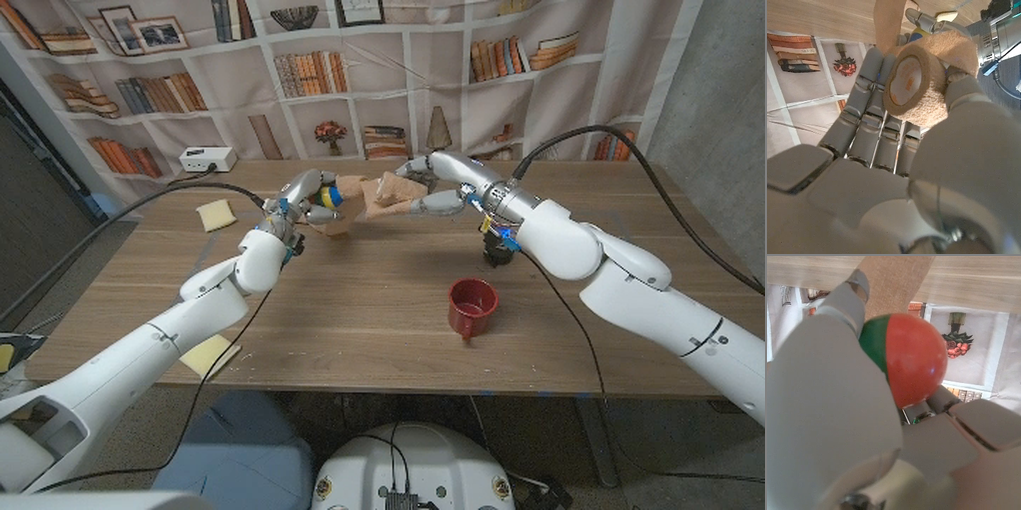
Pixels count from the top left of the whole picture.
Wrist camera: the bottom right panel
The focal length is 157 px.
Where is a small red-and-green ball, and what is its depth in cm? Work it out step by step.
Location: (908, 355)
Opposite edges: (885, 314), (932, 392)
Size in the image = √((932 - 885)² + (392 - 314)²) = 91 px
Physical size ≈ 5.3 cm
Distance from the camera = focal length · physical size / size in the image = 157 · 5.3 / 91 = 9.1 cm
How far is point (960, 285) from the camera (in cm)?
31.3
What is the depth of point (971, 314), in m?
0.41
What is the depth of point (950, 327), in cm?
43.7
